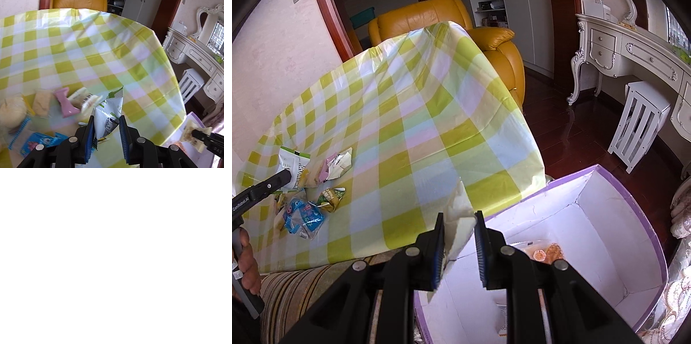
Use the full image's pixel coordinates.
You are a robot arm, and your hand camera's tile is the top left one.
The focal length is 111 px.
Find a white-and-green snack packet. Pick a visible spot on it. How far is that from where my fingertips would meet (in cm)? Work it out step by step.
Where the fingertips would meet: pixel (107, 120), depth: about 13.1 cm
White-and-green snack packet: pixel (110, 107), depth: about 12.2 cm
Ahead = object depth - fingertip depth = 12.2 - 13.1 = -0.9 cm
Right of the fingertips: about 0.4 cm
Down from the fingertips: about -1.8 cm
Total distance = sqrt(ahead^2 + right^2 + down^2) = sqrt((-0.9)^2 + 0.4^2 + (-1.8)^2) = 2.1 cm
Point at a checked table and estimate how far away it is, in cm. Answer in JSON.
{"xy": [89, 48], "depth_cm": 40.1}
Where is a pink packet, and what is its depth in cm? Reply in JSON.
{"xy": [67, 102], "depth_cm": 21.1}
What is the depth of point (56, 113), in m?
0.22
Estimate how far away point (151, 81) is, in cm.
35.5
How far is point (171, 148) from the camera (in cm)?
6.3
